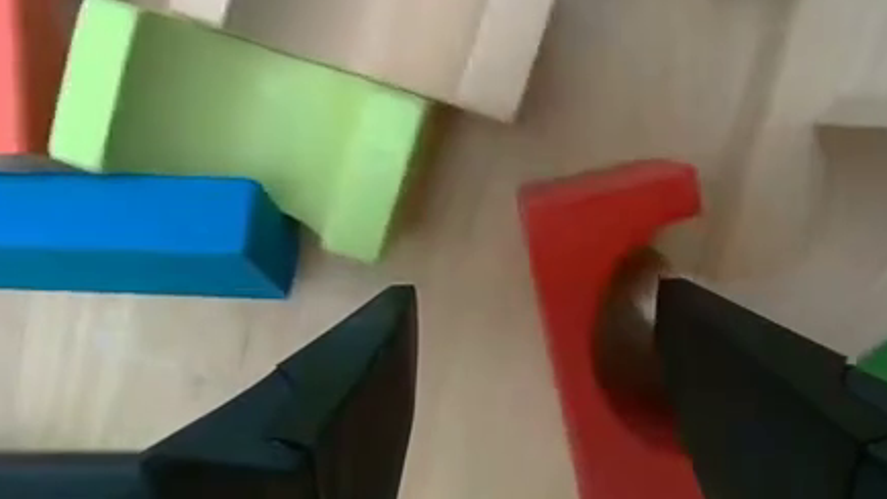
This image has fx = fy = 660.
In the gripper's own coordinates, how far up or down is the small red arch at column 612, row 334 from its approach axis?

down by 0.6 cm

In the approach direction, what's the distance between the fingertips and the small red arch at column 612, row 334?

0.6 cm

